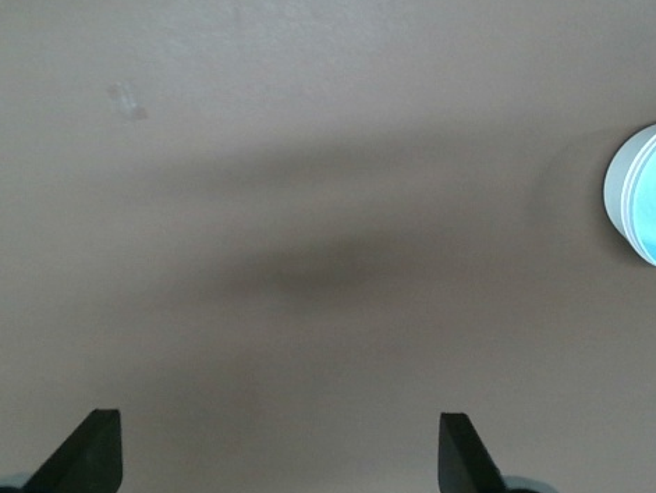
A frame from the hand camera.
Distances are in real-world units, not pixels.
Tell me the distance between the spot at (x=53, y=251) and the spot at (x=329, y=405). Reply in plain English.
The distance of the spot at (x=53, y=251) from the spot at (x=329, y=405) is about 258mm.
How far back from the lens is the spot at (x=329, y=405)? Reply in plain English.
In camera coordinates, the spot at (x=329, y=405) has a depth of 469mm.
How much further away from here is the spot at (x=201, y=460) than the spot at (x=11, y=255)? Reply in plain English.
The additional distance from the camera to the spot at (x=201, y=460), beyond the spot at (x=11, y=255), is 65mm.
